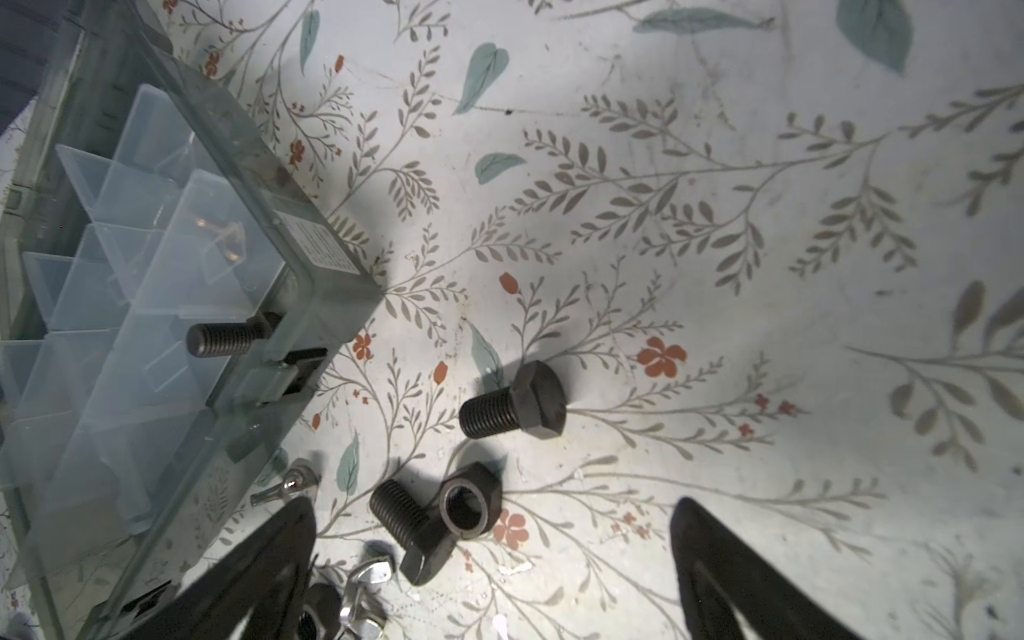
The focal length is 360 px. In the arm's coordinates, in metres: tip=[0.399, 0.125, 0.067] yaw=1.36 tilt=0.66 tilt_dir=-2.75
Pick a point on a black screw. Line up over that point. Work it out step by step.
Black screw: at (512, 408)
Spot straight below the gripper: (552, 458)
Error right in the image ~ -0.010 m
Error up in the image ~ 0.020 m
Image right, in the arm's axes = (cos(yaw), sin(yaw)) = (cos(1.36), sin(1.36)) = (0.209, 0.978)
Image up, in the arm's axes = (-sin(yaw), cos(yaw)) = (-0.978, 0.209)
Move = error right * image right + error up * image up = -0.010 * (0.209, 0.978) + 0.020 * (-0.978, 0.209) = (-0.022, -0.006) m
Goal = tip + move = (0.399, 0.125) + (-0.022, -0.006) = (0.377, 0.119) m
Distance to move = sqrt((-0.022)**2 + (-0.006)**2) = 0.023 m
Lined up already (within 0.02 m)? 0.023 >= 0.02, so no
